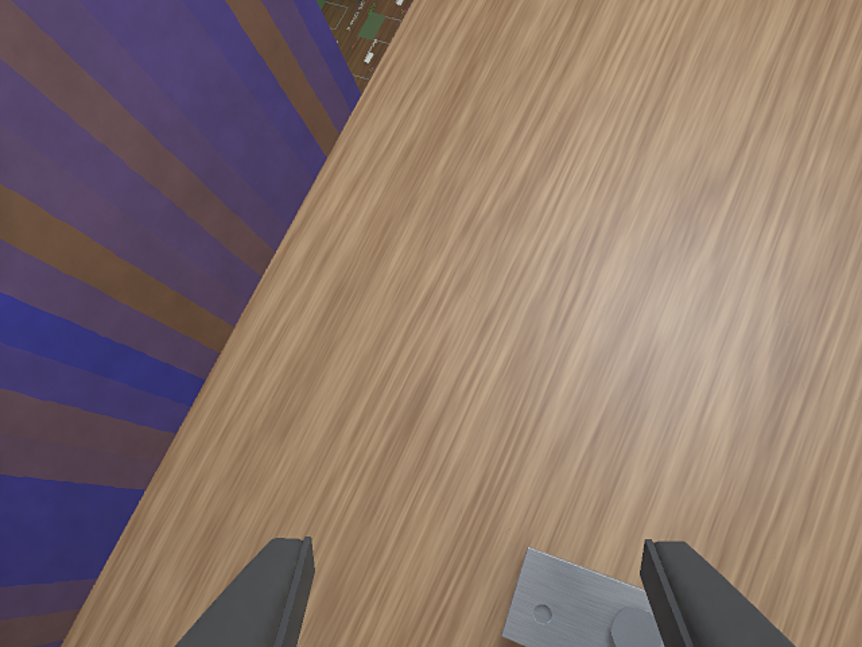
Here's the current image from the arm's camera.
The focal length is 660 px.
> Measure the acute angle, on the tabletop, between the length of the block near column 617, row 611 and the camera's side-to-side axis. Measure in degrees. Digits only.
20
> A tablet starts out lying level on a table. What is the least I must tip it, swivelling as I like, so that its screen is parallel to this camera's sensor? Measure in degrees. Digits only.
21
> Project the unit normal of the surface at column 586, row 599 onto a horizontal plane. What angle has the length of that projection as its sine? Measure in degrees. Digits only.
0
